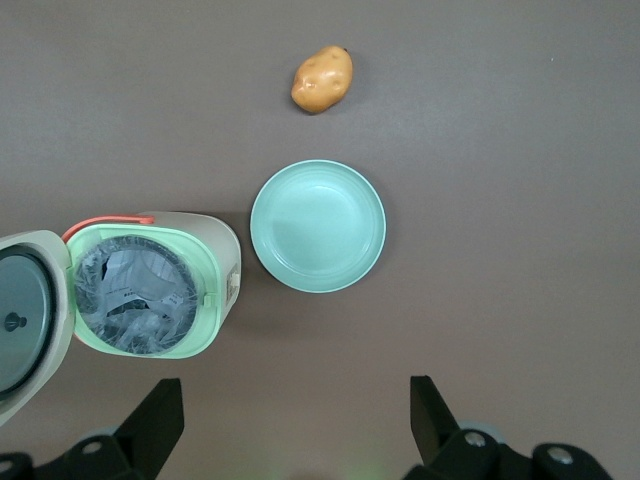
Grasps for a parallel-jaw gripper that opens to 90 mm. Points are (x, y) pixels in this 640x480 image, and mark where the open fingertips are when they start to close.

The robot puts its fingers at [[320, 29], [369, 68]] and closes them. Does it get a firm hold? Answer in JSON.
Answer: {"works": false, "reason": "slips"}

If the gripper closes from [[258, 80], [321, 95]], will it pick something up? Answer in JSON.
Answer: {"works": false, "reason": "finger_hits_object"}

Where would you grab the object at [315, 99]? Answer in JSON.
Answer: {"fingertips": [[305, 53], [340, 110]]}

